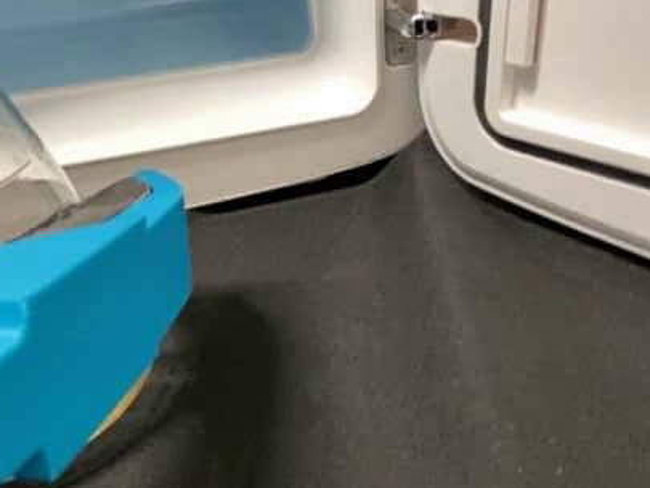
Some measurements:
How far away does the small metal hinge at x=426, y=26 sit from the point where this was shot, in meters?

about 0.255 m

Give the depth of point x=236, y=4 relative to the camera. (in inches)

about 15.7 in

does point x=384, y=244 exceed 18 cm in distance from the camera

yes

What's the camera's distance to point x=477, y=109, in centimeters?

about 25.6 cm

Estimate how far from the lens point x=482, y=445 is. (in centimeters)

about 17.0 cm

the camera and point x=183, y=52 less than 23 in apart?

yes

